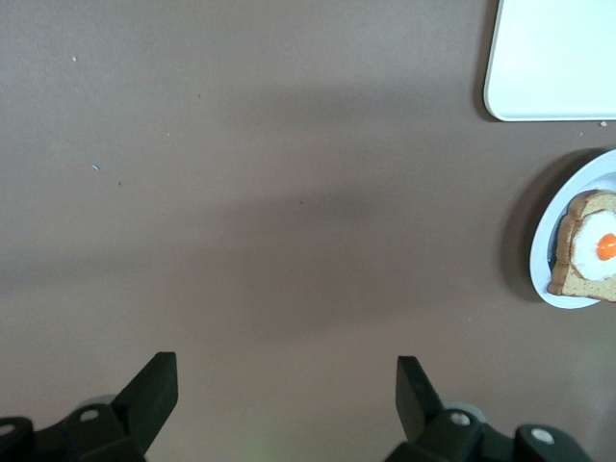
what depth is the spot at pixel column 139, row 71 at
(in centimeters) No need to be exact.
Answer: 31 centimeters
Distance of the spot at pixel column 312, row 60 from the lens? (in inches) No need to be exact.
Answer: 13 inches
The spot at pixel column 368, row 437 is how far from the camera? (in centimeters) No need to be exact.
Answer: 54 centimeters
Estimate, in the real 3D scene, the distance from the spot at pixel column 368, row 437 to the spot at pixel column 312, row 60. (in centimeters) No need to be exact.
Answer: 51 centimeters
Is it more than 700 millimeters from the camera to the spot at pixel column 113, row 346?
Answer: no
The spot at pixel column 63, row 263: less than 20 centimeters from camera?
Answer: no
